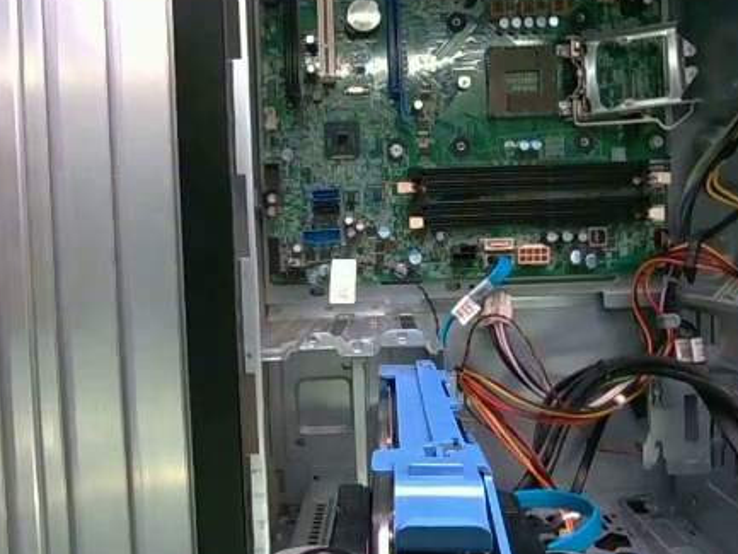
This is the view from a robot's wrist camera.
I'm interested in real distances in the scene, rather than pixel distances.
Say how far pixel <116, 215> is from pixel <300, 285>.
=> 13 centimeters
Range to pixel <116, 215>?
=> 43 centimeters
How far does the camera sit from pixel <69, 263>?
=> 43 centimeters
